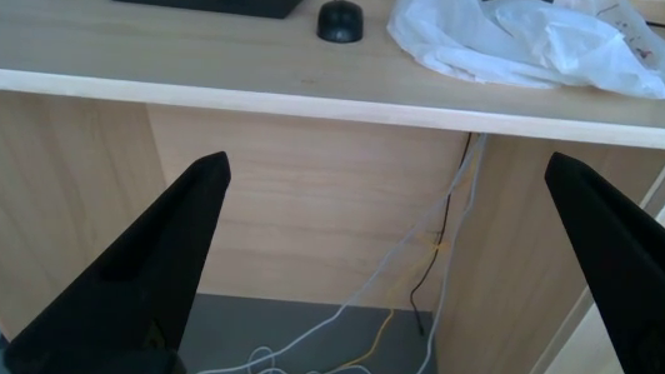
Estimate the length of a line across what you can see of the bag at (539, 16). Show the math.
True size ≈ 26.4 cm
Opposite edges: (395, 3), (647, 26)
Size in the image = √((647 - 395)² + (26 - 3)²) = 253 px
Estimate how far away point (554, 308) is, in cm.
53.6
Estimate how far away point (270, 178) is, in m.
0.946
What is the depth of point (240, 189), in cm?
97.4
